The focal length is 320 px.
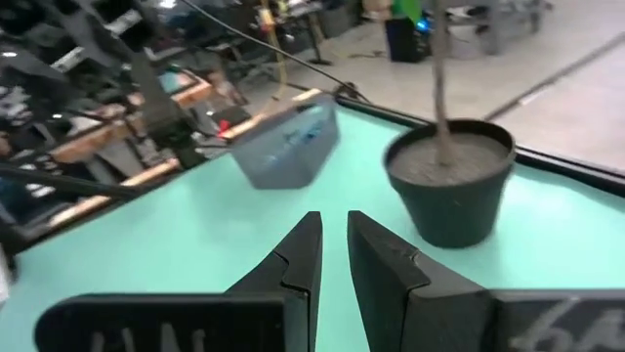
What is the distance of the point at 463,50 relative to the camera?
259.0 centimetres

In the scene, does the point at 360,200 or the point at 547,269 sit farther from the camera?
the point at 360,200

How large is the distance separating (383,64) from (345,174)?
2.666 metres

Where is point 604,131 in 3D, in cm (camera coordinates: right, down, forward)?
(134.3, -18.6, 142.9)

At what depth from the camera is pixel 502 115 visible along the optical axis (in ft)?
5.732

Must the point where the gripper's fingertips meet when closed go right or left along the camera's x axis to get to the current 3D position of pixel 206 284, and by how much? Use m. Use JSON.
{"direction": "left", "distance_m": 0.121}

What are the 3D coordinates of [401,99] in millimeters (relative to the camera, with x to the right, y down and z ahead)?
(633, -505, 2183)

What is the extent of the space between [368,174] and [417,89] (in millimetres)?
2021

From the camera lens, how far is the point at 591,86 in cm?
171.7

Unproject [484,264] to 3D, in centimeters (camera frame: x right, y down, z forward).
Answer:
(14.7, 7.7, 26.4)

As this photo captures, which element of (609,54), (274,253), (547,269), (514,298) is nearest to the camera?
(514,298)

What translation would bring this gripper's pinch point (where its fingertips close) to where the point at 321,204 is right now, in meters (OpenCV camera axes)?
(0.004, 0.020, 0.278)

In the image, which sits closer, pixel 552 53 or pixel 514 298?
pixel 514 298

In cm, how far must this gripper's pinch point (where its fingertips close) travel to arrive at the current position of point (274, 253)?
4.0

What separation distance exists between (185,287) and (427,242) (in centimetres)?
25.6

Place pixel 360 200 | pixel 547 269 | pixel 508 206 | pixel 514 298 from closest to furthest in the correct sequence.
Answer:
pixel 514 298, pixel 547 269, pixel 508 206, pixel 360 200

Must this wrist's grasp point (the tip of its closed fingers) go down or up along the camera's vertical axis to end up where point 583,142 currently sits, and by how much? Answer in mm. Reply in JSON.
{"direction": "up", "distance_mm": 155}

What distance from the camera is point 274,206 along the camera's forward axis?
0.409 meters

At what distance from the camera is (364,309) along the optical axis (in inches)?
3.42

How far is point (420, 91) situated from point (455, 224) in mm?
2128

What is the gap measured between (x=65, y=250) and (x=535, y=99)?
216.5cm

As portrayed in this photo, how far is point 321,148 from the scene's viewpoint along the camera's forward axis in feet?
1.526

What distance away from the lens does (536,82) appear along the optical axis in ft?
6.259

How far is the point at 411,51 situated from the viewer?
283.7 centimetres

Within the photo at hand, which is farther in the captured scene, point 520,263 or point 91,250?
point 91,250

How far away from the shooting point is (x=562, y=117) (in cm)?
159.3

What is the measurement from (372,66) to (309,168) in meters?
2.648
